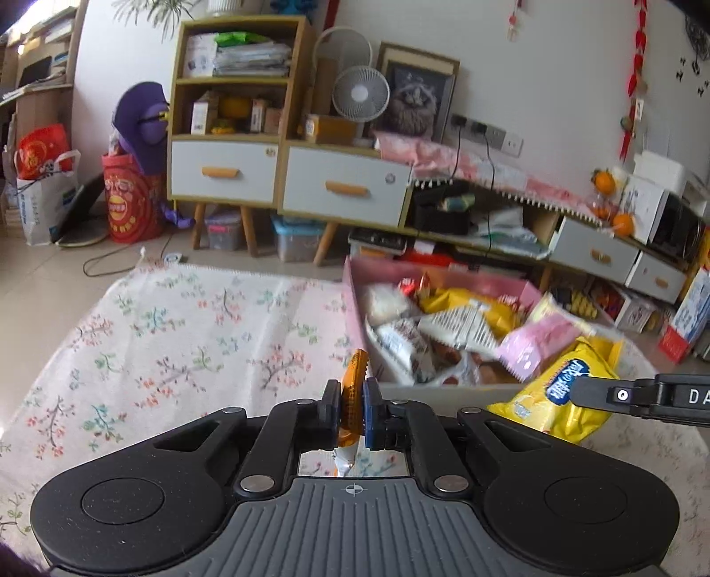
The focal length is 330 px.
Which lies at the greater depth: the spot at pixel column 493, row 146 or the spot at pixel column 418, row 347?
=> the spot at pixel column 493, row 146
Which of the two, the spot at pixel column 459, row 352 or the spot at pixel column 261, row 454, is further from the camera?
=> the spot at pixel column 459, row 352
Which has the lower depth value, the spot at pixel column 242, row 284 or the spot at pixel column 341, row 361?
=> the spot at pixel column 341, row 361
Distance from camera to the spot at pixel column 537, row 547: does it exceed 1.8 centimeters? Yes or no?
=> yes
